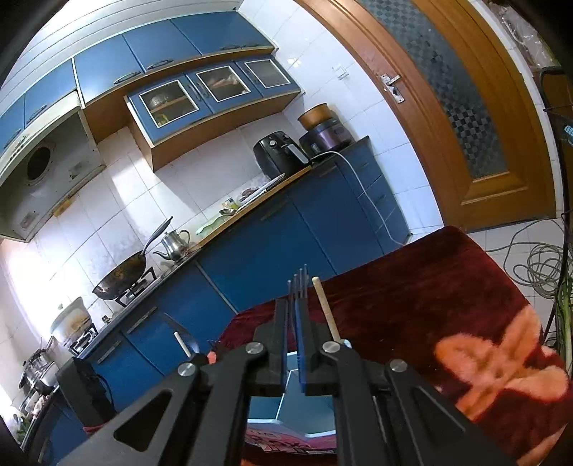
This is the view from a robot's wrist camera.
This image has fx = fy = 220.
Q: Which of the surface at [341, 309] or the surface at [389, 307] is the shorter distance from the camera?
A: surface at [389, 307]
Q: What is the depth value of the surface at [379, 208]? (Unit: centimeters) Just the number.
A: 125.2
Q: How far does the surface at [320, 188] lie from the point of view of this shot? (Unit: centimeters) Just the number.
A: 101.6
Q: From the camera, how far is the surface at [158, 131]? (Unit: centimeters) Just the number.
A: 81.0
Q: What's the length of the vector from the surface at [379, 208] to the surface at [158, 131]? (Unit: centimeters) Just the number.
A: 130.3
